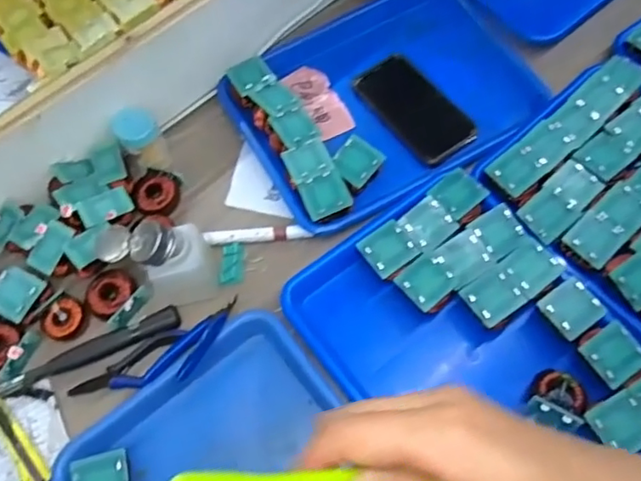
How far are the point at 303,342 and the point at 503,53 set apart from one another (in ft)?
1.411

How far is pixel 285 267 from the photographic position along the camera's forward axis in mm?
628

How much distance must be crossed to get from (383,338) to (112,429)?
27.3 centimetres

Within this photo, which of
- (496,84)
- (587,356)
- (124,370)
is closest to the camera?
(587,356)

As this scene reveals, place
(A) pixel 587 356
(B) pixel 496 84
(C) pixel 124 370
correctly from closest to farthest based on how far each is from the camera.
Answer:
(A) pixel 587 356 → (C) pixel 124 370 → (B) pixel 496 84

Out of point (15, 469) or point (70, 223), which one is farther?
point (70, 223)

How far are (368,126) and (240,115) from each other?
0.504ft

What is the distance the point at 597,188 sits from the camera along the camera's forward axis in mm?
599

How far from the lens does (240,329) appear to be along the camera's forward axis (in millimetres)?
577

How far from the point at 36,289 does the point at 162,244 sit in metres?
0.156

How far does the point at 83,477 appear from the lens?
1.650ft

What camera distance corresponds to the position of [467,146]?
25.95 inches

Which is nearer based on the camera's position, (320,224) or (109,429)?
(109,429)

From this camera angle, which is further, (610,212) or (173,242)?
(610,212)

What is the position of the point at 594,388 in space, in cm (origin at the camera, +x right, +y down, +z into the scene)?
(25.0, 13.5, 53.0)

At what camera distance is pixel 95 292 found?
598 millimetres

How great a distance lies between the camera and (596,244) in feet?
1.882

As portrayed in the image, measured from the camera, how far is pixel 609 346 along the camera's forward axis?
1.738 ft

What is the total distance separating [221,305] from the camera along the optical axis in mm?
608

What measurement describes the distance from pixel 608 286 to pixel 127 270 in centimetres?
49.1

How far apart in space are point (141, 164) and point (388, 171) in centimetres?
28.2

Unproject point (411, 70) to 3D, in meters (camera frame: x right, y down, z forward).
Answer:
(0.113, -0.209, 0.717)

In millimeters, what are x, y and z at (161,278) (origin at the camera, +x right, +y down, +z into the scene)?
(-148, 35, 540)
